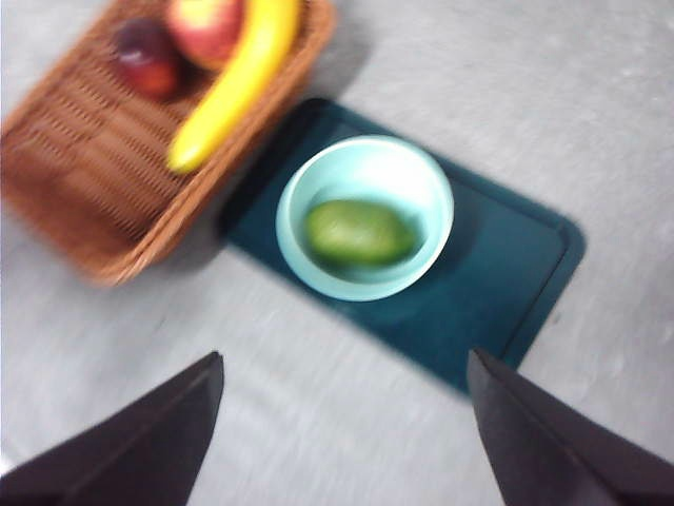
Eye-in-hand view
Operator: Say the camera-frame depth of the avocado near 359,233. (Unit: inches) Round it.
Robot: 13 in
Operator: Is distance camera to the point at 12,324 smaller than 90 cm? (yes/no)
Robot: Yes
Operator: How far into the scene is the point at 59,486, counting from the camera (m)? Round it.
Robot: 0.07 m
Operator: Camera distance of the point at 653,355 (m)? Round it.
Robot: 0.33 m
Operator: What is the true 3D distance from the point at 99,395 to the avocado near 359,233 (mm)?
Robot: 251 mm
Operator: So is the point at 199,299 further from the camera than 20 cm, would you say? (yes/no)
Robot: Yes
